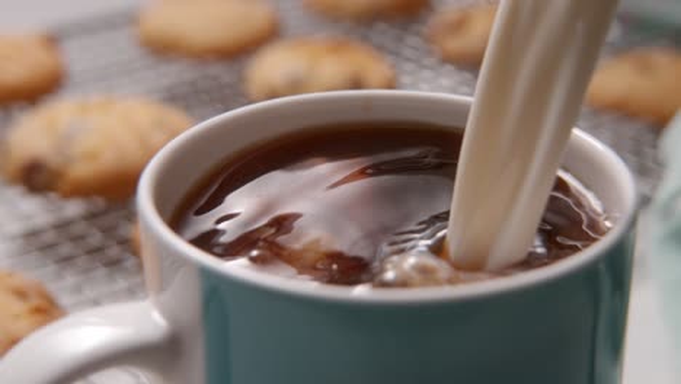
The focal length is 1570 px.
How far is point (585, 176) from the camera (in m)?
0.303
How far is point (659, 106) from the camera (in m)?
0.556
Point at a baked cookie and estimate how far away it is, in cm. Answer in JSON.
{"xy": [316, 67], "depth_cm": 57.7}
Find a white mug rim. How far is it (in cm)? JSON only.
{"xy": [351, 291], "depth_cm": 25.6}
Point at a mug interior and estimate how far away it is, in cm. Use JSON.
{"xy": [361, 108], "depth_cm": 31.7}
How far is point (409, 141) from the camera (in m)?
0.322
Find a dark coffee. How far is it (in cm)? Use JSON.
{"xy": [361, 207], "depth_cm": 29.7}
